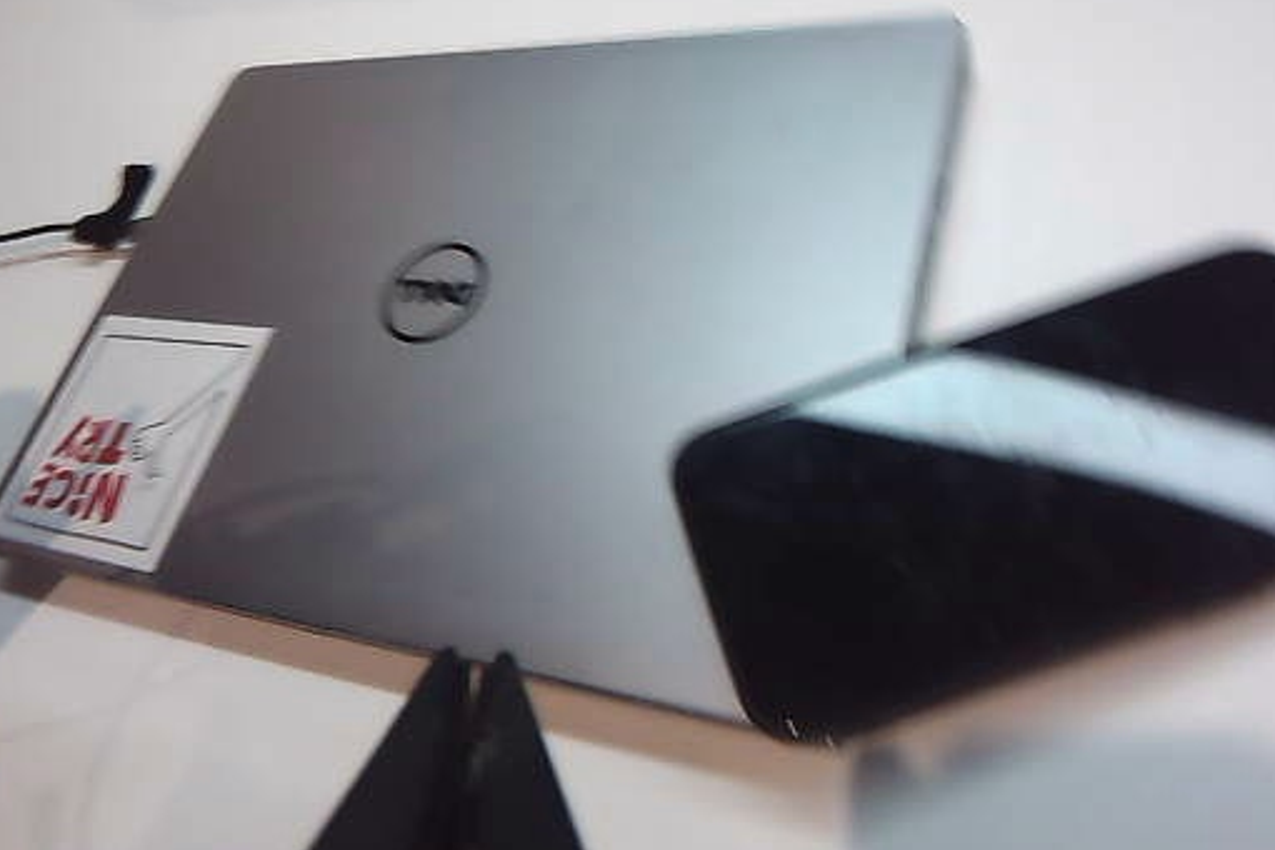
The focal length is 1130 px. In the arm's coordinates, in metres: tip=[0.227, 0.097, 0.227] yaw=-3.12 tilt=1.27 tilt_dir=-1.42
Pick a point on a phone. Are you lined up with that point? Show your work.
Phone: pixel (968, 511)
Going straight down, the gripper lands: below the picture
Error right in the picture ≈ 0.034 m
Error up in the picture ≈ 0.094 m
Picture right, in the arm's axes = (cos(yaw), sin(yaw)) = (cos(-3.12), sin(-3.12)) = (-1.000, -0.022)
Picture up, in the arm's axes = (-sin(yaw), cos(yaw)) = (0.022, -1.000)
Move = error right × picture right + error up × picture up = 0.034 × (-1.000, -0.022) + 0.094 × (0.022, -1.000) = (-0.032, -0.095) m
Goal = tip + move = (0.227, 0.097) + (-0.032, -0.095) = (0.195, 0.002) m
Length of the move = √((-0.032)² + (-0.095)²) = 0.100 m
Lined up (within 0.02 m)? 0.100 ≥ 0.02, so no
